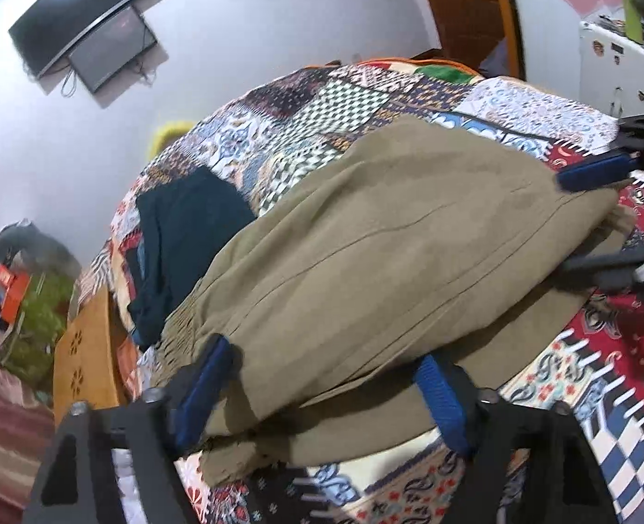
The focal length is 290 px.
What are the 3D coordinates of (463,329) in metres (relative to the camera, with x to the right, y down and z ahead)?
(0.055, 0.026, 0.099)

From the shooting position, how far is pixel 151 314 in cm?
34.1

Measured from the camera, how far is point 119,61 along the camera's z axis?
79.7 cm

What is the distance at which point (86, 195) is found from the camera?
1.079 m

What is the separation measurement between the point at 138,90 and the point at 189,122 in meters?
0.350

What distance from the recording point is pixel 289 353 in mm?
107

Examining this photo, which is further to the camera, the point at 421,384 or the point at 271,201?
the point at 271,201

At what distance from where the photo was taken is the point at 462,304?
0.334 feet

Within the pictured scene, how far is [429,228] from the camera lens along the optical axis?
13.7 cm

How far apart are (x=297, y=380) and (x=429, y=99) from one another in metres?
0.481

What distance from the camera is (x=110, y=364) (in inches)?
16.59

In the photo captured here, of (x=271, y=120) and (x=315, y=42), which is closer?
(x=271, y=120)

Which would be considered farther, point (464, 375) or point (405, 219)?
point (405, 219)

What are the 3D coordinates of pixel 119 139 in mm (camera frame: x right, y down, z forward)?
(-1013, -617, 1062)

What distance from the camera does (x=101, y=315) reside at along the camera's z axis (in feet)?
1.744

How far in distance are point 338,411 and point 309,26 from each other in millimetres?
1863

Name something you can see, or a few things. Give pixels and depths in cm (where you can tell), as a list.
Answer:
- patchwork bedspread (328,99): 56.6 cm
- wooden stool (82,359)
- dark navy garment (188,238): 41.6 cm

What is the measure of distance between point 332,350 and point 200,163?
65.7cm
